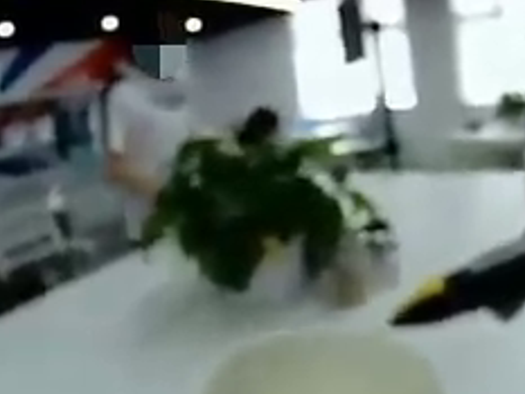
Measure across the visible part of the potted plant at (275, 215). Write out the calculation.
Physical size ≈ 39.3 cm
Edge pixels: (152, 213), (382, 218)
Size in pixels = √((382 - 152)² + (218 - 213)²) = 230 px
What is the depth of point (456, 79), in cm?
516.7
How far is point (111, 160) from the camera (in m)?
1.418
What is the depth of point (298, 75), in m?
6.144
